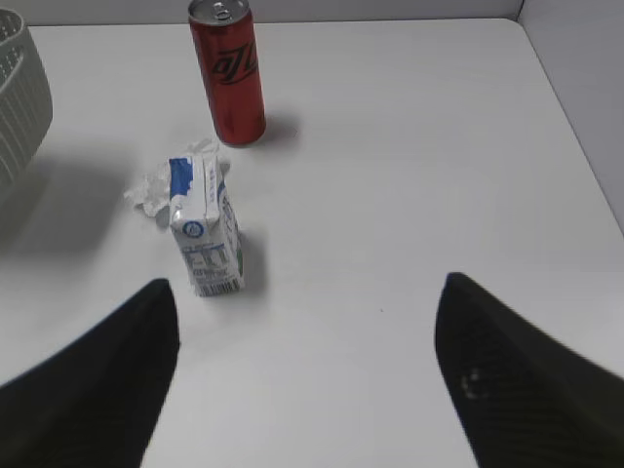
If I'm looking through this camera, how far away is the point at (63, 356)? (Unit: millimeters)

Approx. 84 mm

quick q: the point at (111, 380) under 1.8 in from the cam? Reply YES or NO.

NO

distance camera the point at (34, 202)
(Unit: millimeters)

Approx. 470 mm

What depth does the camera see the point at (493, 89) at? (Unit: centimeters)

Approx. 55.6 cm

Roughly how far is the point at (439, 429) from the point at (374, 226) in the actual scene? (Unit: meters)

Approx. 0.178 m

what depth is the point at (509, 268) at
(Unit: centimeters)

Approx. 41.6 cm

